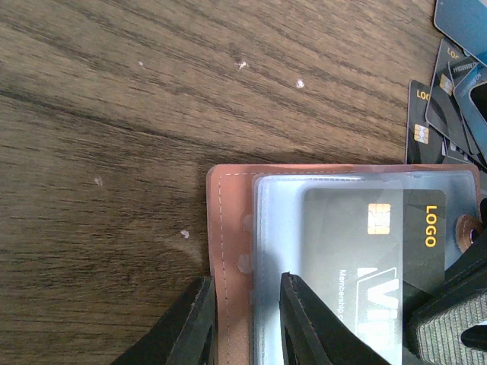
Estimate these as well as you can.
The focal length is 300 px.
the black VIP card at pixel (x=444, y=117) left-right relation to gripper: right
the black VIP card at pixel (x=444, y=117) depth along approach from the gripper tips (centimetres): 8.6
tool-frame up/down offset to the black VIP card at pixel (x=444, y=117) (centimetres; use signs: + is up): 3.8
